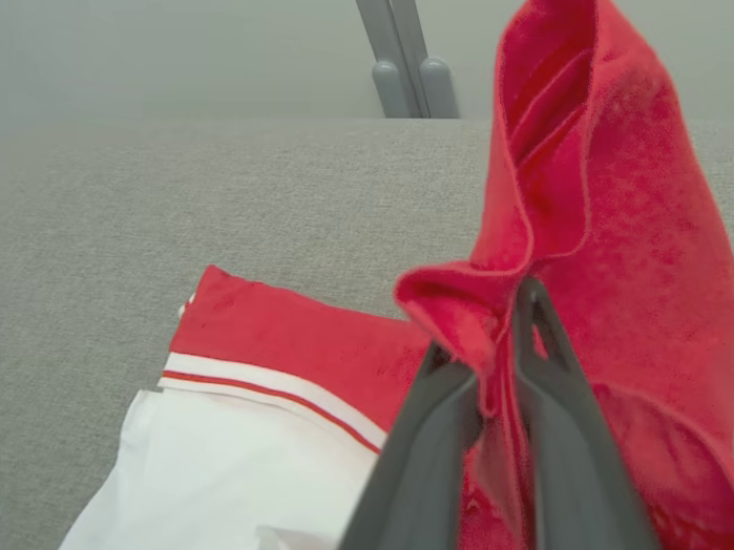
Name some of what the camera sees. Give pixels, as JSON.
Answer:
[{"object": "garment", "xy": [605, 192]}]

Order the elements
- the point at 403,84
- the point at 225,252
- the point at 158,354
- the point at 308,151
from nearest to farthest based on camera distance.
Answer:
1. the point at 158,354
2. the point at 225,252
3. the point at 308,151
4. the point at 403,84

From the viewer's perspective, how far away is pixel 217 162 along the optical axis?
43.0 centimetres

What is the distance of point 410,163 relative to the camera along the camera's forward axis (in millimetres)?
369

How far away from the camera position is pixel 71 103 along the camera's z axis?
970 millimetres

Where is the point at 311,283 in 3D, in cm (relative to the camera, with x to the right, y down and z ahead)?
(-3.1, 0.5, 31.4)

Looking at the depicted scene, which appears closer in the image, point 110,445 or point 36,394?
point 110,445

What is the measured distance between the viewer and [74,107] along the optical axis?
3.204 ft

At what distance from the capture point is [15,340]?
361mm

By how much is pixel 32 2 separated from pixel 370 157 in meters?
0.70

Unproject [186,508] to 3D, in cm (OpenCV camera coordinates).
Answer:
(-7.3, 9.7, 23.8)

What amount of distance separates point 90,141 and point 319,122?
0.21 meters

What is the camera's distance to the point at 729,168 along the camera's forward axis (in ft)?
0.94

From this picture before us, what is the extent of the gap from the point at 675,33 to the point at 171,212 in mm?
566

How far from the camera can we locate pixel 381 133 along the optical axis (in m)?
0.41

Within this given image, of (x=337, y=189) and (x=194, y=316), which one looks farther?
(x=337, y=189)

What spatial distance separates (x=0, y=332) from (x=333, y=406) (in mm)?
247

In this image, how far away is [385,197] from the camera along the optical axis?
346 mm
